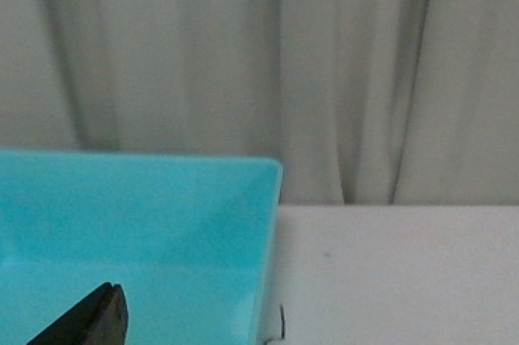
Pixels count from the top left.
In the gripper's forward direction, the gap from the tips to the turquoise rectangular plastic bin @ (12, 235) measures 30.7 centimeters.
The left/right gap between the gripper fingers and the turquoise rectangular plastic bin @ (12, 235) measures 24.2 centimeters left.
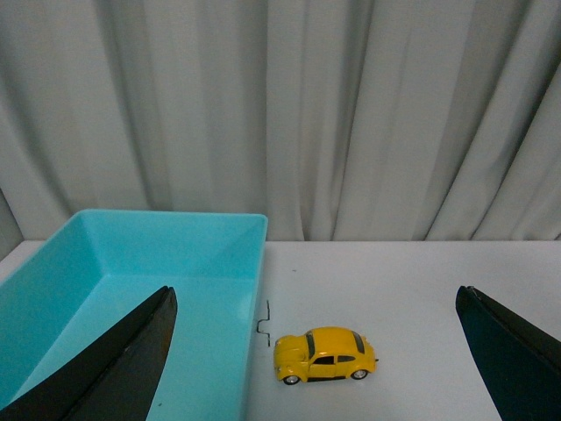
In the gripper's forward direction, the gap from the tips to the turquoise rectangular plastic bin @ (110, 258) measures 30.6 centimeters.
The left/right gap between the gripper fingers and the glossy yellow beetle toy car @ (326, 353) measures 3.7 centimeters right.
